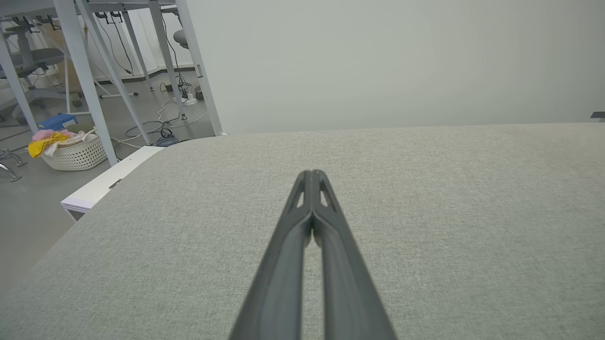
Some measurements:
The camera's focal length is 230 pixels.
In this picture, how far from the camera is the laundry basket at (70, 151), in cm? 100.2 centimeters
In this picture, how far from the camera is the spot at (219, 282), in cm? 21.2 centimeters
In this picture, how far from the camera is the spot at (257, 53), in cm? 60.8 centimeters
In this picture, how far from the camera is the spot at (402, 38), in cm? 56.1 centimeters
